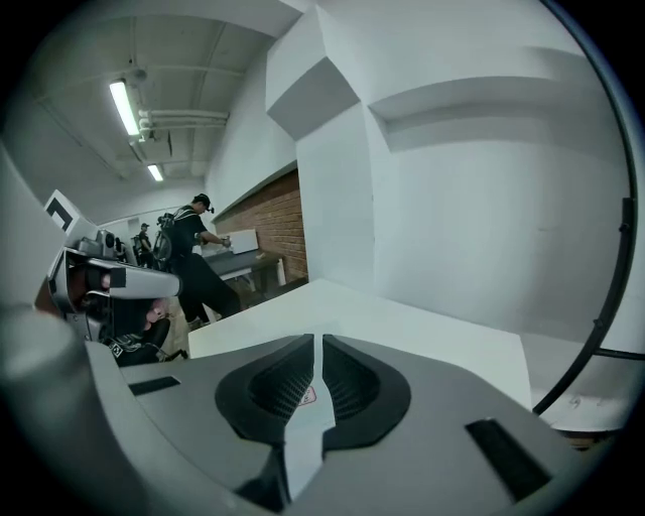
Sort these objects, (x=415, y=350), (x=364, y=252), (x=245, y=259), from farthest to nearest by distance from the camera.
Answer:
(x=245, y=259), (x=364, y=252), (x=415, y=350)

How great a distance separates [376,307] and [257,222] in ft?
5.573

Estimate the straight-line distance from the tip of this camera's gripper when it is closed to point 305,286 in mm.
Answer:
587

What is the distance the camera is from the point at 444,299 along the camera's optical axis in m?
0.514

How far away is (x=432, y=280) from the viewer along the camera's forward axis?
54.0 centimetres

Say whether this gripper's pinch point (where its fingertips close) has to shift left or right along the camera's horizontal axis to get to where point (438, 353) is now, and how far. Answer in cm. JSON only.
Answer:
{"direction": "right", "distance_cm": 29.2}

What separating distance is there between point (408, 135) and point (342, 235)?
0.500 m

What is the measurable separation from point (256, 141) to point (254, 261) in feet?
3.563

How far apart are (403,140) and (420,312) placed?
656 millimetres

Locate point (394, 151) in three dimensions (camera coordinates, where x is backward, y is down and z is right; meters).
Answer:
(-0.517, -0.449, 0.316)

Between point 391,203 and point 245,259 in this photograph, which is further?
point 245,259

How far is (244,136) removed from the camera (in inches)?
49.77

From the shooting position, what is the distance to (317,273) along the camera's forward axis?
0.797 metres

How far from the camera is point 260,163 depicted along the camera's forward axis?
1109 millimetres

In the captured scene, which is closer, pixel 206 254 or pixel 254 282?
pixel 206 254

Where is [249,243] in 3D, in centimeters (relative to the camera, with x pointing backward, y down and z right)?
(-177.9, -19.7, -85.6)

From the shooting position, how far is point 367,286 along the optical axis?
22.76 inches

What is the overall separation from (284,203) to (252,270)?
63.1 centimetres

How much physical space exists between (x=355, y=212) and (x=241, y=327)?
21.86 inches

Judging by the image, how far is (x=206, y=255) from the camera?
68.88 inches

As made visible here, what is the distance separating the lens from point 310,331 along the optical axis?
409 millimetres

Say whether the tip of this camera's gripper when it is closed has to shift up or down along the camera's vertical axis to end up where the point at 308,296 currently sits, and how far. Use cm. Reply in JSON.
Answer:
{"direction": "down", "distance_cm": 9.8}

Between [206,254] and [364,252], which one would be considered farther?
[206,254]

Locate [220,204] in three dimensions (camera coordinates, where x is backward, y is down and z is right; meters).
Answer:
(-2.618, -1.099, -1.956)

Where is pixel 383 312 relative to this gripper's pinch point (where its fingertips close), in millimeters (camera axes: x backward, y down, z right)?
(-349, 121, 217)

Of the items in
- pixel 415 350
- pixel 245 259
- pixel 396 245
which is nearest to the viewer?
pixel 415 350

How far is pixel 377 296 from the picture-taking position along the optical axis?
0.552m
